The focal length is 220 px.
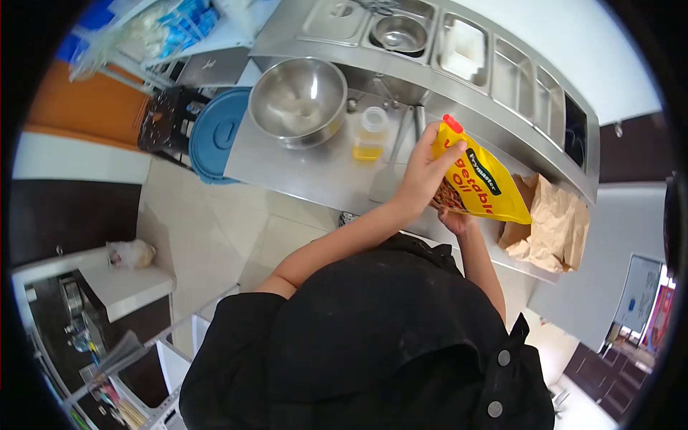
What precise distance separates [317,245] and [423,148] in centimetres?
18.7

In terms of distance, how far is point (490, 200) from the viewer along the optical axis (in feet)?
0.790

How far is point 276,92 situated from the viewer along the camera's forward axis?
394 millimetres

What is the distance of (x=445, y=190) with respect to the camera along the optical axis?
312 mm

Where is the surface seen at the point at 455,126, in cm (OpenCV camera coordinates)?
(12.0, -11.1, 20.2)

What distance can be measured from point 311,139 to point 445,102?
35.2 cm

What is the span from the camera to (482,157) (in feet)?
0.689

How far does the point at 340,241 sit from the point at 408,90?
454mm

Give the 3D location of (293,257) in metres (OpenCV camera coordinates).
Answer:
(-0.076, 0.043, 0.310)

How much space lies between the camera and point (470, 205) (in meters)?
0.281

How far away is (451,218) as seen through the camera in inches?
16.41

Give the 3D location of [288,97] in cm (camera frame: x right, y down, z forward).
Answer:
(-13.1, -29.2, 42.1)

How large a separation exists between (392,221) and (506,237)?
0.465 metres

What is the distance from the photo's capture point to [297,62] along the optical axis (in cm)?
33.8

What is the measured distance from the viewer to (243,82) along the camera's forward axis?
27.68 inches

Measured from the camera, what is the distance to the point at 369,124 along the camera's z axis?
1.032 feet
